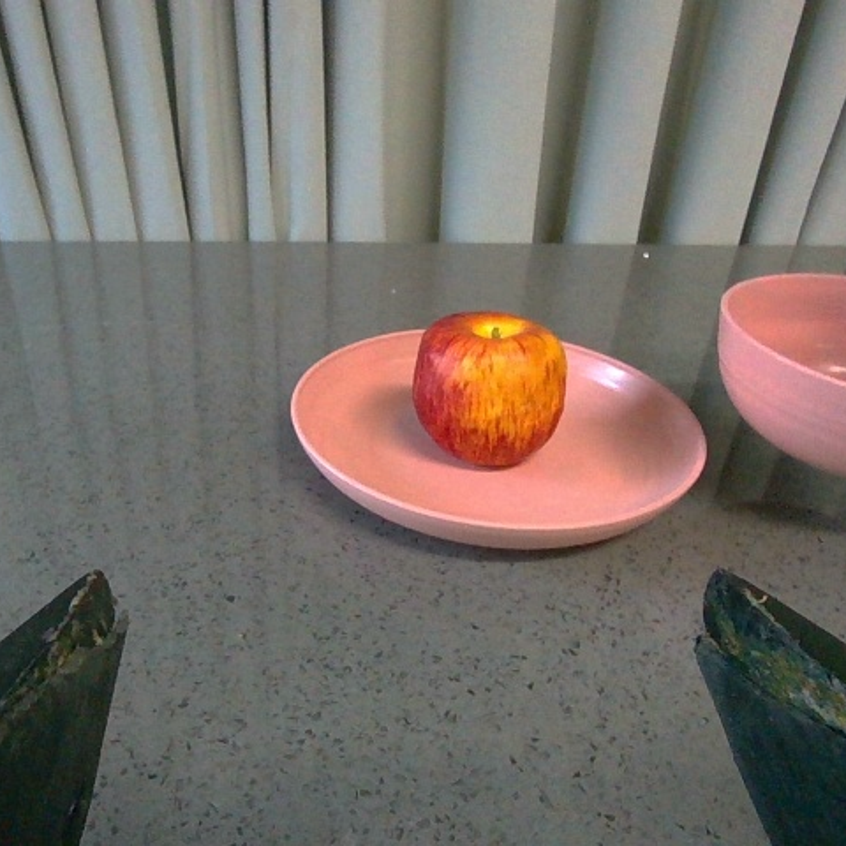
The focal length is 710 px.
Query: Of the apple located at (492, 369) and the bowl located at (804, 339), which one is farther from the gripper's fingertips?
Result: The bowl
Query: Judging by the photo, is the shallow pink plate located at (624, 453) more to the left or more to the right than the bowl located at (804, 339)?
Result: Left
